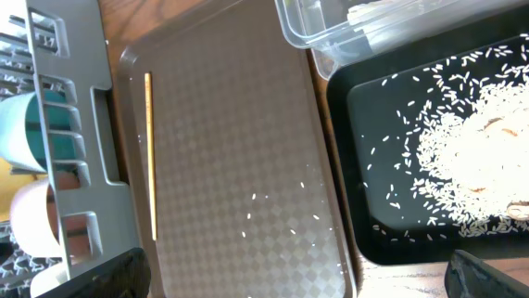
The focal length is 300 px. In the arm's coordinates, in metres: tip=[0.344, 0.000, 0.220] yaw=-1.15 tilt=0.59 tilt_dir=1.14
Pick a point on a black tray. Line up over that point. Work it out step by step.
Black tray: pixel (365, 105)
Where the gripper would land: (386, 202)
Gap right in the image ≈ -0.022 m
Gap up in the image ≈ 0.101 m
Image right, in the arm's axes = (cos(yaw), sin(yaw)) = (cos(-1.15), sin(-1.15)) = (0.408, -0.913)
Image up, in the arm's axes = (-sin(yaw), cos(yaw)) = (0.913, 0.408)
Move = gap right · image right + gap up · image up = -0.022 · (0.408, -0.913) + 0.101 · (0.913, 0.408) = (0.083, 0.061) m
New position = tip + move = (0.344, 0.000) + (0.083, 0.061) = (0.427, 0.061) m
Length of the move = √(0.083² + 0.061²) = 0.103 m
Already lined up (within 0.02 m)? 0.103 ≥ 0.02, so no
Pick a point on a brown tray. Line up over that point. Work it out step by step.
Brown tray: pixel (239, 144)
Where the gripper would land: (386, 202)
Gap right in the image ≈ -0.177 m
Gap up in the image ≈ 0.063 m
Image right, in the arm's axes = (cos(yaw), sin(yaw)) = (cos(-1.15), sin(-1.15)) = (0.408, -0.913)
Image up, in the arm's axes = (-sin(yaw), cos(yaw)) = (0.913, 0.408)
Move = gap right · image right + gap up · image up = -0.177 · (0.408, -0.913) + 0.063 · (0.913, 0.408) = (-0.015, 0.187) m
New position = tip + move = (0.344, 0.000) + (-0.015, 0.187) = (0.329, 0.187) m
Length of the move = √((-0.015)² + 0.187²) = 0.188 m
Already lined up (within 0.02 m)? 0.188 ≥ 0.02, so no
